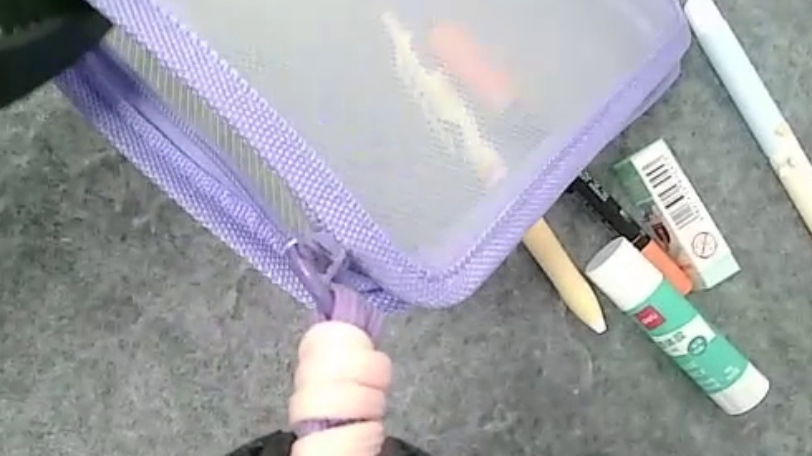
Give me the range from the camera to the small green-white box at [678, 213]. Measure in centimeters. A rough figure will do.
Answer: Somewhere near 28 cm.
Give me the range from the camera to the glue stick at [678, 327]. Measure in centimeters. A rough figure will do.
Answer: Somewhere near 28 cm.
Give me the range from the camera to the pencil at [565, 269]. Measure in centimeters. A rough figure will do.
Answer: Somewhere near 28 cm.
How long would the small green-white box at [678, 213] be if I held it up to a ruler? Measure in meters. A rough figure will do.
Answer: I'd guess 0.06 m.
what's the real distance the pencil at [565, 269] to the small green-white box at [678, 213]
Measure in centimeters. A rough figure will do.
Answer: That's roughly 5 cm.
